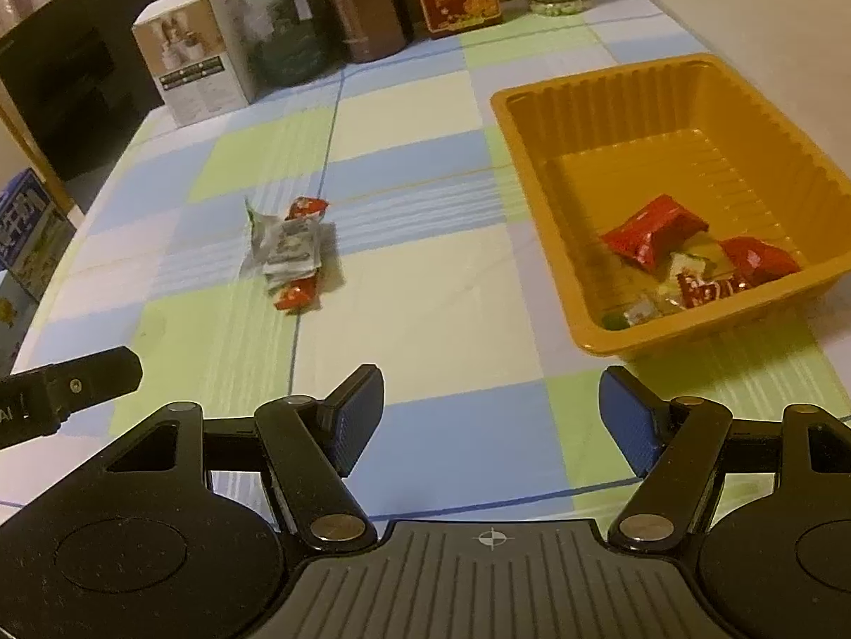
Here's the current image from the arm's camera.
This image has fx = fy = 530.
- Assuming the orange plastic tray located at (600, 141) stays put, should the dark red snack packet located at (686, 282) be carried down or up in the picture to reach it?
- Up.
- camera-relative depth of the orange plastic tray located at (600, 141) versus the dark red snack packet located at (686, 282): closer or farther?
- Farther.
- Horizontally speaking, does the red snack pack located at (662, 224) need to move left or right to be in the middle of the image?
- Left.
- if the fingers only open to 6 centimetres, is the red snack pack located at (662, 224) too wide for them?
- No.
